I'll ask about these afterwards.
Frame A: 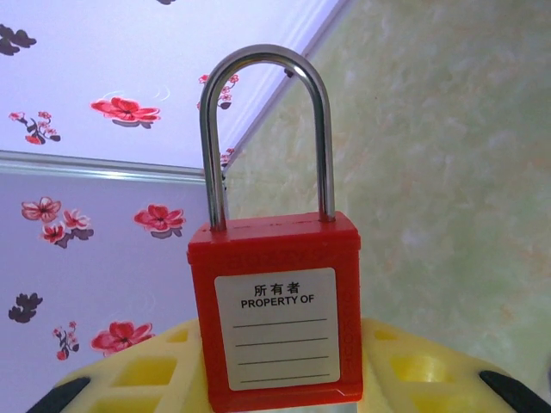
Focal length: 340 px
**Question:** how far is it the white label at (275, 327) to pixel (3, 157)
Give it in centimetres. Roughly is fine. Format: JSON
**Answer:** {"result_cm": 83}

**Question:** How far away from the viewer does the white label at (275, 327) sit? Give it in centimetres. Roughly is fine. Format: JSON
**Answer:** {"result_cm": 8}

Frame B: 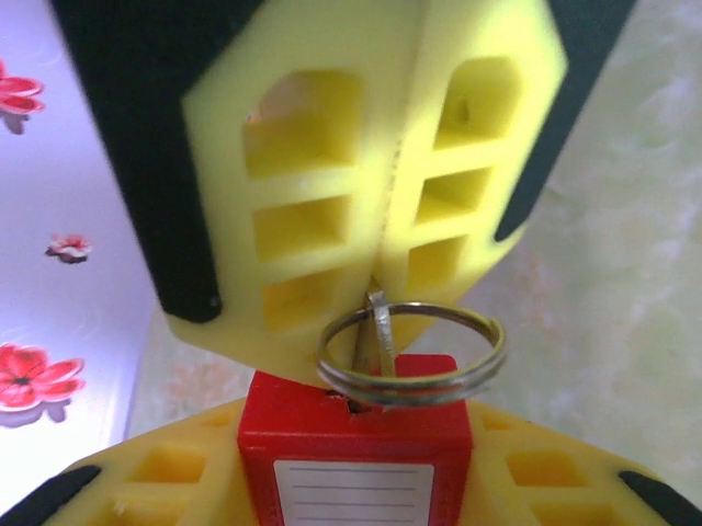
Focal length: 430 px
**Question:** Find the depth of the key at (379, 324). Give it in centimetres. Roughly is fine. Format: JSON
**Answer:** {"result_cm": 6}

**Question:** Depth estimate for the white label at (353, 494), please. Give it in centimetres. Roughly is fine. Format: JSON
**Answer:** {"result_cm": 7}

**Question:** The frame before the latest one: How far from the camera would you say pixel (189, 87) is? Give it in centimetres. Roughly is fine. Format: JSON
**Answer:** {"result_cm": 59}

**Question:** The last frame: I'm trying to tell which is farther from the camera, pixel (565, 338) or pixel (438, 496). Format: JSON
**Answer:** {"result": "pixel (565, 338)"}

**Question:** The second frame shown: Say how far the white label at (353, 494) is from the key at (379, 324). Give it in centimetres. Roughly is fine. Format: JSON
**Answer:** {"result_cm": 3}

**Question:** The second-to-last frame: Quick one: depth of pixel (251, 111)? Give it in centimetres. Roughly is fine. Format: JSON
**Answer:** {"result_cm": 67}

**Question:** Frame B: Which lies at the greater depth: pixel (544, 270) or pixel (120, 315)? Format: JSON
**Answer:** {"result": "pixel (120, 315)"}

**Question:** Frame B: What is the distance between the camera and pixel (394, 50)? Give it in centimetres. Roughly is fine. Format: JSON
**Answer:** {"result_cm": 4}

